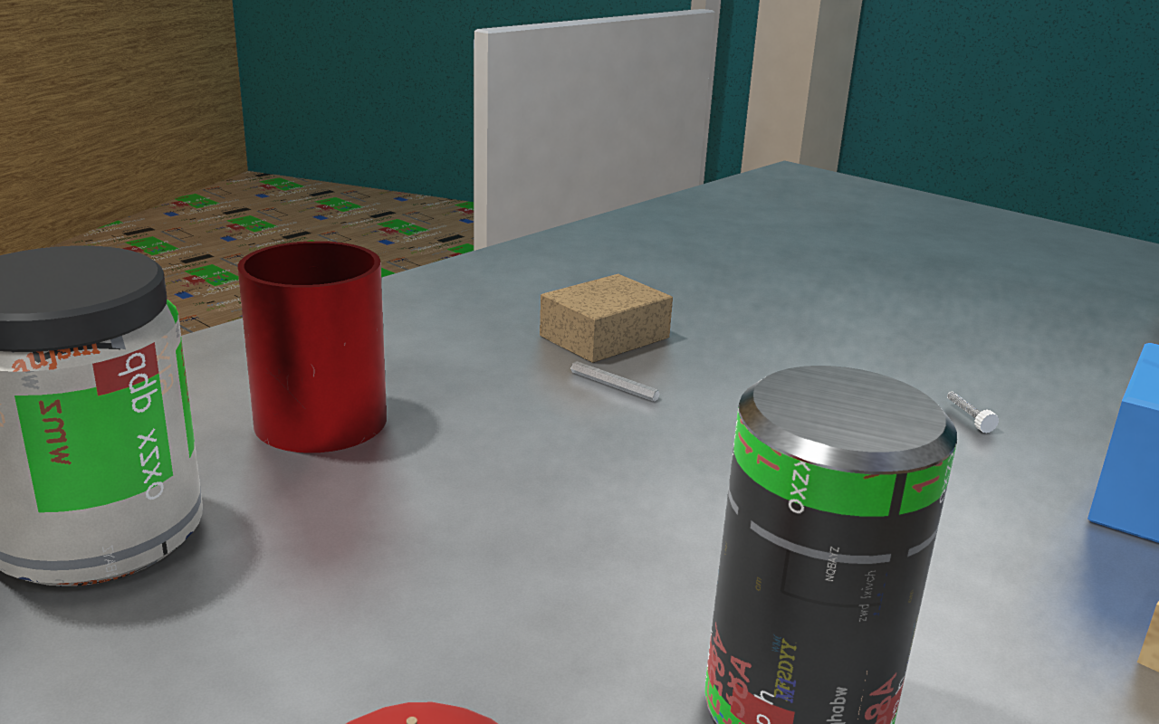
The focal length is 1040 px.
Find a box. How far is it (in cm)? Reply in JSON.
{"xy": [605, 317], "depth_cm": 62.5}
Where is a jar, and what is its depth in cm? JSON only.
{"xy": [91, 417], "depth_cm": 38.6}
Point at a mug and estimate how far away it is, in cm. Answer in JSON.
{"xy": [314, 344], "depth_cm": 49.6}
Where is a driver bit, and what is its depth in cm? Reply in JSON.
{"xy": [615, 381], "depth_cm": 60.0}
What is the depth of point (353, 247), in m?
0.54
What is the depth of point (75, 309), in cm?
37.4
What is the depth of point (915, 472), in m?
0.30
